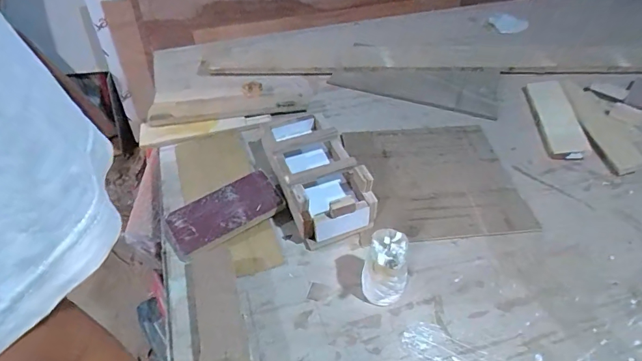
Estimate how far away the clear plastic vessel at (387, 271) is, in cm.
60.5
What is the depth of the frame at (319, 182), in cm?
78.1
